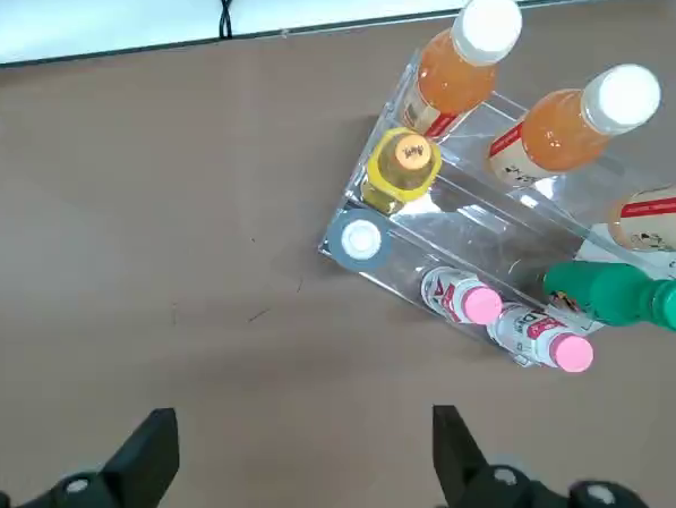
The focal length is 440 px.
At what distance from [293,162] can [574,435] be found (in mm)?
584

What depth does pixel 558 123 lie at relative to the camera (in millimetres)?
319

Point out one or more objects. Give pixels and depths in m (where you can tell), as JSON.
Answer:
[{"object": "pink-capped bottles", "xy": [505, 316]}, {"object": "orange bottles", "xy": [561, 132], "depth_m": 0.320}]

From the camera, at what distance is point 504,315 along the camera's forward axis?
1.951 feet

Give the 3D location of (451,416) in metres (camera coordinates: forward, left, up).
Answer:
(0.127, -0.033, -0.047)

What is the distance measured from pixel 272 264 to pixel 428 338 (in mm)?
257

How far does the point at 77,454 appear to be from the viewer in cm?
66.3

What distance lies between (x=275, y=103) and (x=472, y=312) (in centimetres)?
41.7

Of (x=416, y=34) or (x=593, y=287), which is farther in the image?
(x=416, y=34)

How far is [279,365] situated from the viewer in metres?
0.657

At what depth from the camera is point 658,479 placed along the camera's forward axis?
2.129 ft

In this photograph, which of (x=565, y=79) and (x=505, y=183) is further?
(x=565, y=79)

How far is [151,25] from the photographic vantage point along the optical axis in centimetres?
65.4

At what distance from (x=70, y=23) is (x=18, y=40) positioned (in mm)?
84

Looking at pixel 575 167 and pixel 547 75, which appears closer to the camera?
pixel 575 167

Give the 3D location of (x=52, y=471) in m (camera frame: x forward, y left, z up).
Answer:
(0.664, 0.440, -0.335)

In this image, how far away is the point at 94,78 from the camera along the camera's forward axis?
657 mm

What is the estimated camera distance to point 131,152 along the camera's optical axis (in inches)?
25.87
